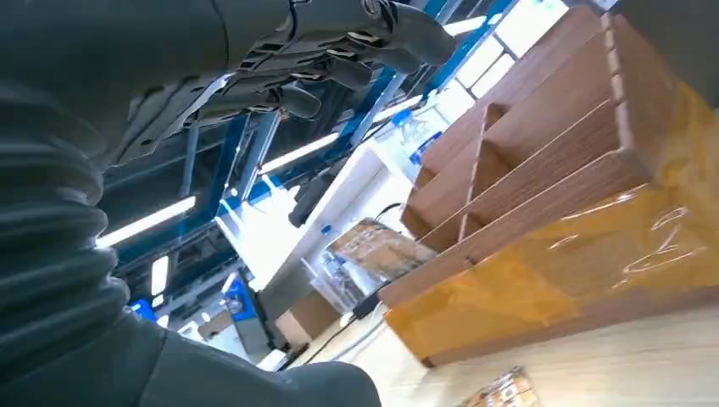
Q1. Estimate the camera's range to the point at column 632, row 162.
A1. Approximately 14.4cm.

Q2. Which of these is closer to the viewer: the point at column 370, row 365 or the point at column 411, row 126?
A2. Pretty sure it's the point at column 370, row 365.

Q3. For this image, determine the depth of the point at column 654, row 202.
A3. Around 14.4cm.

Q4. Any idea how far the point at column 411, row 126 is from the point at column 370, row 365?
A4. Around 33.6cm.

Q5. Measured from the camera, is the point at column 316, row 328 farther than the point at column 686, row 224?
A5. yes

Q6. I need to know if the point at column 634, row 168 is closer than 10cm to the camera.
A6. no

